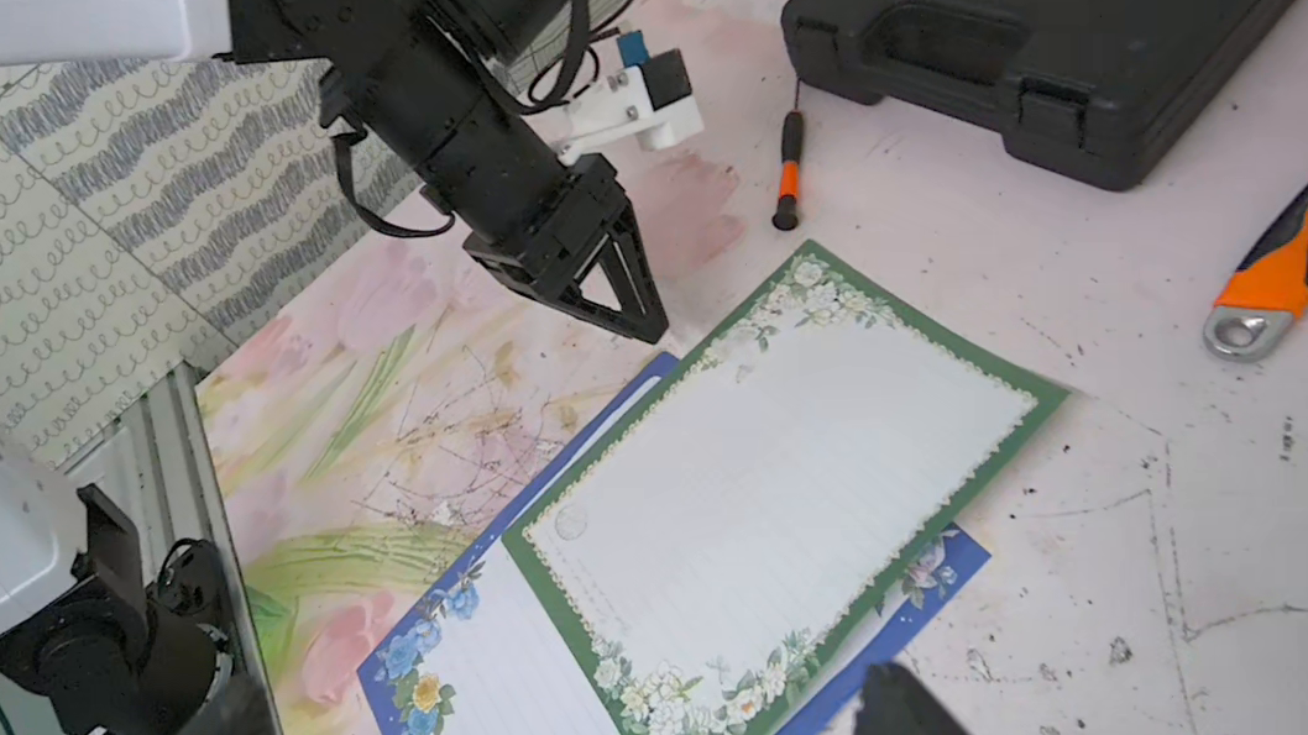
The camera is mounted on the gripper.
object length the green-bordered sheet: 24.5 centimetres.
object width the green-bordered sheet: 16.0 centimetres.
